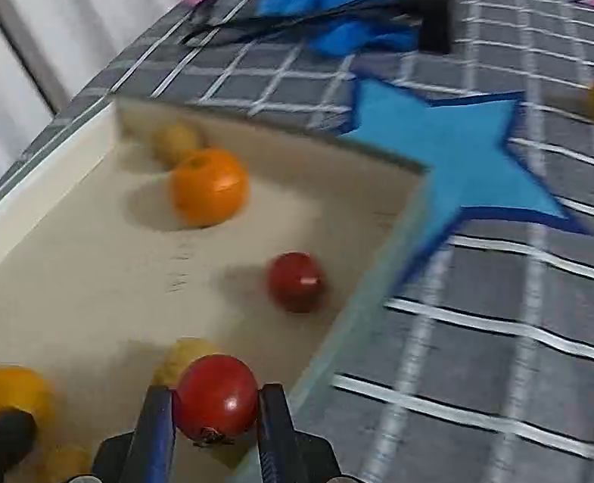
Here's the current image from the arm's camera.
**Question:** I wonder if the point at <128, 116> is further away from the camera than the point at <122, 466>.
**Answer:** Yes.

**Question:** How far off is the point at <231, 387> from whoever took this picture?
**Answer:** 10.8cm.

**Question:** Along the viewing direction, how far away is the point at <591, 417>?
**Answer:** 13.9cm.

**Question:** How far does the point at <265, 83> lie from the point of view of this shot?
**Answer:** 30.1cm.

